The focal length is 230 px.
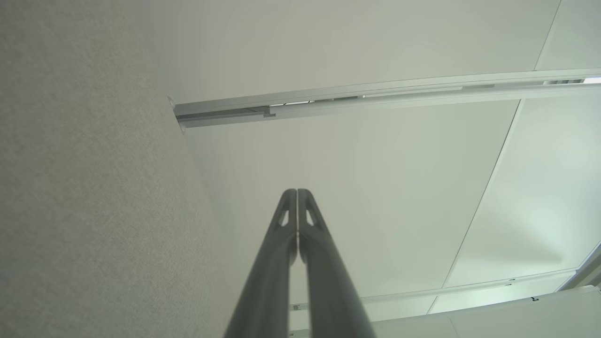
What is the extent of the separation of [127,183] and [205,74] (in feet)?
1.476

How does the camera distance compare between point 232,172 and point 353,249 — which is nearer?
point 232,172

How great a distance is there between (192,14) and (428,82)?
2.026 ft

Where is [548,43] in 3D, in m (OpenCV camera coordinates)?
(0.691, -0.375, 0.599)

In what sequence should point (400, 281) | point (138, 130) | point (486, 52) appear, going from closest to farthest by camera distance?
point (138, 130) < point (486, 52) < point (400, 281)

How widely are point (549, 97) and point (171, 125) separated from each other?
1.037 metres

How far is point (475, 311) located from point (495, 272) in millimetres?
262

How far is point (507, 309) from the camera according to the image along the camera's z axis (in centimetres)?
118.7

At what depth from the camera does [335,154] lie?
731 millimetres

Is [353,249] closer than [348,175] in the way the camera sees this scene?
No

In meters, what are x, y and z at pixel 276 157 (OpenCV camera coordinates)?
(-0.075, -0.065, 0.722)

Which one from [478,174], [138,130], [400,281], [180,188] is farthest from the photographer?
[400,281]

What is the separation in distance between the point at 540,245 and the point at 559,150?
540 mm

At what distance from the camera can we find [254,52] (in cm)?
55.6

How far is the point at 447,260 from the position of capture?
1040 mm

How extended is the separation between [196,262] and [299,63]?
502 mm

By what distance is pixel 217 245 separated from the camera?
458mm

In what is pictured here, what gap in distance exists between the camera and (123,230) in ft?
0.667

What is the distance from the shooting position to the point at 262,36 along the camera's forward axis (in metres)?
0.540

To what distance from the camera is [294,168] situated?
0.748 metres

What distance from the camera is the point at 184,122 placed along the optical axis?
64.8cm

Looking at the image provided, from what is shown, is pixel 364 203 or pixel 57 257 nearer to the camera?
pixel 57 257

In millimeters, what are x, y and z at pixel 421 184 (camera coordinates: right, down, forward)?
(427, 23, 814)
